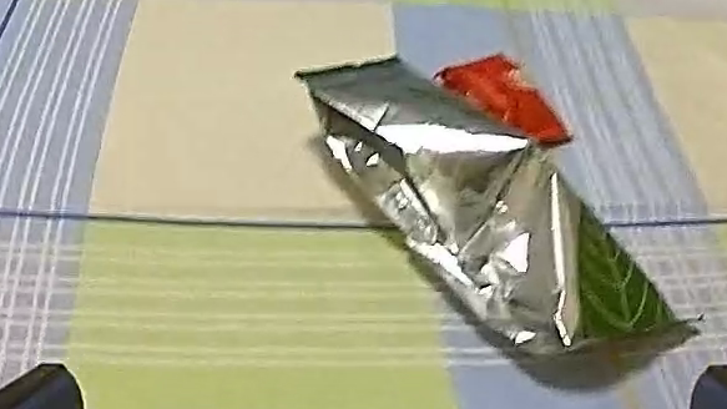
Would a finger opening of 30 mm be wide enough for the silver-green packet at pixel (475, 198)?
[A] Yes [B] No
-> [B] No
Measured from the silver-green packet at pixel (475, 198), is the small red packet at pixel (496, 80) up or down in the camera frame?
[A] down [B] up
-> [B] up
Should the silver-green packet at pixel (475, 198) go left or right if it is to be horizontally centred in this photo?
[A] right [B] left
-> [B] left
